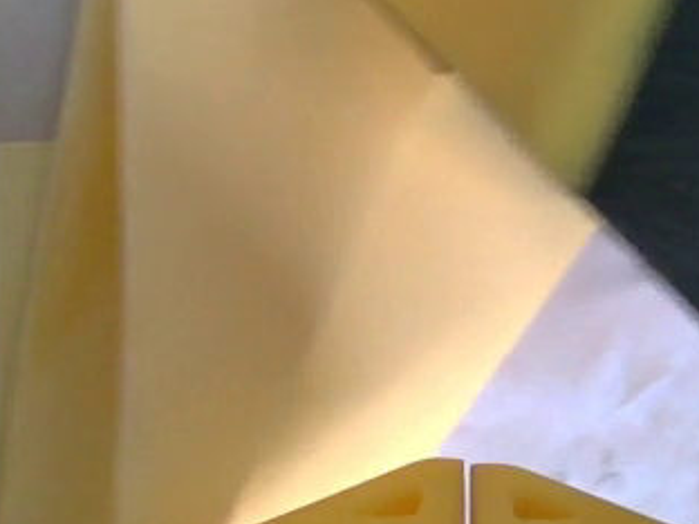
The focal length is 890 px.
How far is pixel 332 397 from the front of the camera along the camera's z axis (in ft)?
0.364

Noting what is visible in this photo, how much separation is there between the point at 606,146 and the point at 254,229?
1.83 inches

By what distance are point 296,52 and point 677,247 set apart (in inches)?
1.85

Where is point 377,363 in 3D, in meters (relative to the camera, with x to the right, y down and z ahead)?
(0.004, 0.013, 0.114)

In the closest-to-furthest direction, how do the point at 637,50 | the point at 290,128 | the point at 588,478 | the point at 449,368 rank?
the point at 637,50
the point at 290,128
the point at 449,368
the point at 588,478

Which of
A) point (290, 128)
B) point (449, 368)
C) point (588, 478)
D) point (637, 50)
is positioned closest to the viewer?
point (637, 50)

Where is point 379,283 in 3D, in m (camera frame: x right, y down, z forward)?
(0.004, 0.002, 0.109)

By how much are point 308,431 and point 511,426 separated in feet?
0.130

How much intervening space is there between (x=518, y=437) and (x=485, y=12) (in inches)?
3.54

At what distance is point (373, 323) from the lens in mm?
111

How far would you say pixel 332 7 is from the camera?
3.62 inches

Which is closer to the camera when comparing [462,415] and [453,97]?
[453,97]

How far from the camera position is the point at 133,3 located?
80mm

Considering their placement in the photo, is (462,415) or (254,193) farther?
(462,415)

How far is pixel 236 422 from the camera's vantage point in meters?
0.104

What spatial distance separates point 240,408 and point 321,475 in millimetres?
18

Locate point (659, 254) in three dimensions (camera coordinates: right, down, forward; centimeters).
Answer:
(2.2, 0.0, 6.1)

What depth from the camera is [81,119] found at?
0.267ft

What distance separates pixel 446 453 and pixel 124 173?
0.219 ft

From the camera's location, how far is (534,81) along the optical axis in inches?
2.35

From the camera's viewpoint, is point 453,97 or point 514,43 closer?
point 514,43

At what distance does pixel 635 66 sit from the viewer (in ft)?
0.188

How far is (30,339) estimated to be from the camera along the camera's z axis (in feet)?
0.282
